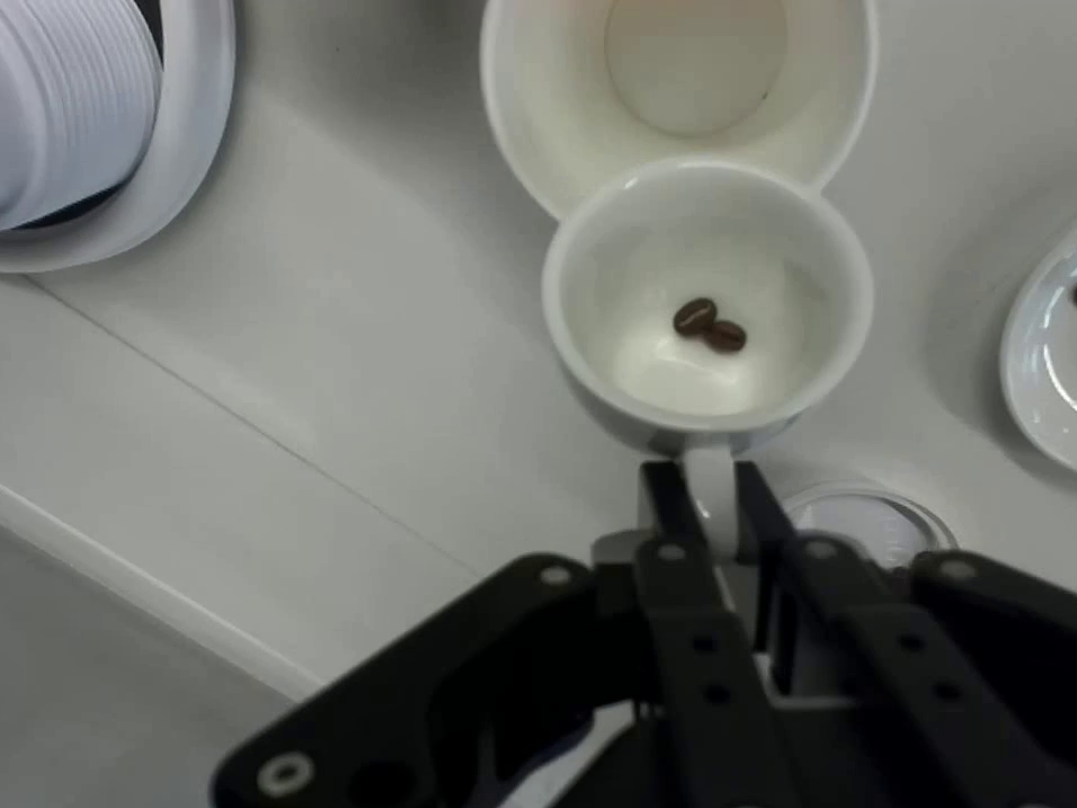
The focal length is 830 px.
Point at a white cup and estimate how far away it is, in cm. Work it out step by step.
Position in the image: (697, 229)
Endpoints: (605, 424), (842, 216)
Size in pixels = sqrt((842 - 605)^2 + (424 - 216)^2) = 315 px
Physical size ≈ 6.2 cm
Depth = focal length * physical size / size in pixels = 830 * 6.2 / 315 = 16.3 cm
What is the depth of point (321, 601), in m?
0.435
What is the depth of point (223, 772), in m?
0.083
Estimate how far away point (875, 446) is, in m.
0.350
